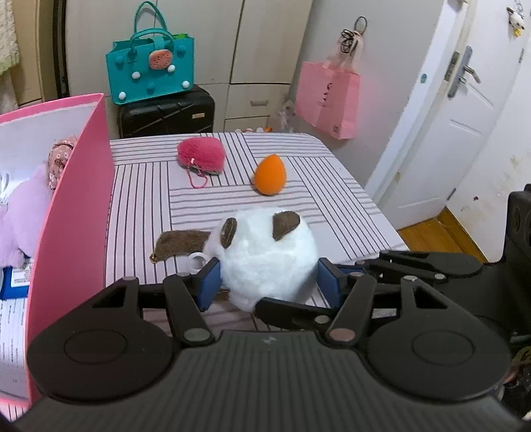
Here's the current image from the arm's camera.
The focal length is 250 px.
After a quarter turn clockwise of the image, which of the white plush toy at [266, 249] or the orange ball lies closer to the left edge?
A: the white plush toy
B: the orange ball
A
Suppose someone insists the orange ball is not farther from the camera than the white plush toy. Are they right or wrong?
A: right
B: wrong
B
